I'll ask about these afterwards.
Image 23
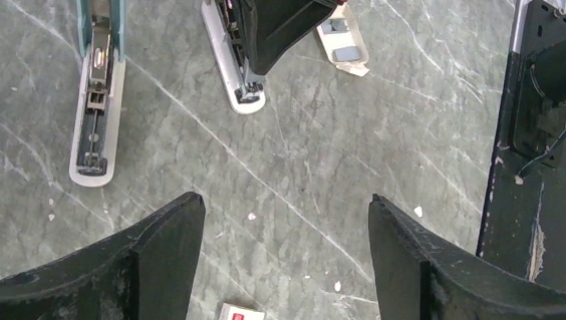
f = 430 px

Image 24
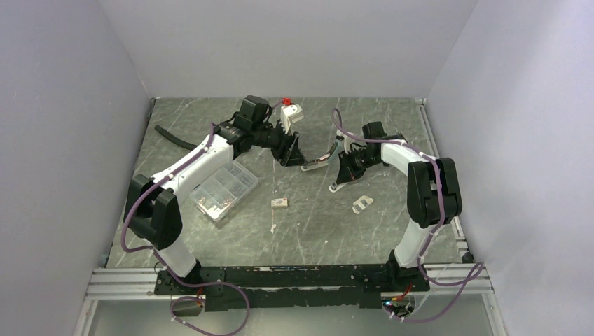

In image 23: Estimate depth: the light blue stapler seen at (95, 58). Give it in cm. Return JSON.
{"value_cm": 30.3}
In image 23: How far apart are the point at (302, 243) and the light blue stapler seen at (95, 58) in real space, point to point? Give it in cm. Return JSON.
{"value_cm": 21.2}
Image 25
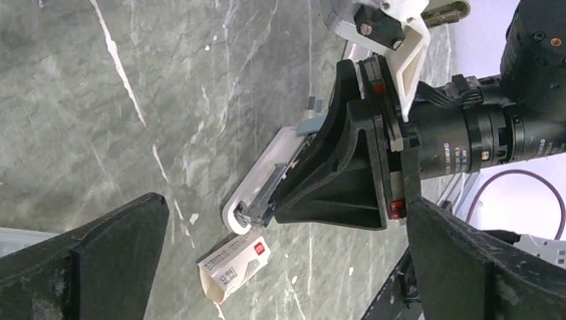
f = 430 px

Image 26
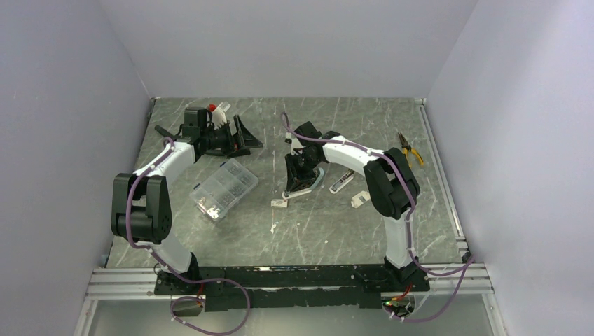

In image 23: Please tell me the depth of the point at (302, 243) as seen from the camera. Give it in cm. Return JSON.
{"value_cm": 36.6}
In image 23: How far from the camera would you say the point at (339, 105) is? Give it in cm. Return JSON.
{"value_cm": 40.0}
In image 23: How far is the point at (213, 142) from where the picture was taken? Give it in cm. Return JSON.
{"value_cm": 35.8}
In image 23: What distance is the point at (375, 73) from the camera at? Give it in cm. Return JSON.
{"value_cm": 41.8}
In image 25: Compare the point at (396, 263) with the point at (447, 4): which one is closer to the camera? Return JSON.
{"value": "point at (447, 4)"}
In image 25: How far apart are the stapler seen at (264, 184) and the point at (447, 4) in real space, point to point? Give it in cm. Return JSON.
{"value_cm": 24.1}
